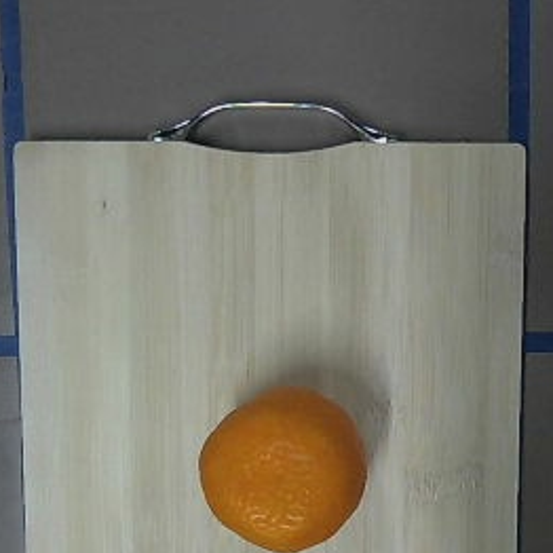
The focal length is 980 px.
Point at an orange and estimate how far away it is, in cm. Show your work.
Location: (283, 459)
Endpoints: (227, 527), (342, 412)
Size in the image = √((342 − 227)² + (527 − 412)²) = 163 px
True size ≈ 7.0 cm
Distance = focal length × true size ÷ size in the image = 980 × 7.0 ÷ 163 = 42.1 cm
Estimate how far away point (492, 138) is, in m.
0.465
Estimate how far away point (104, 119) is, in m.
0.471
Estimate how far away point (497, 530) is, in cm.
47.8
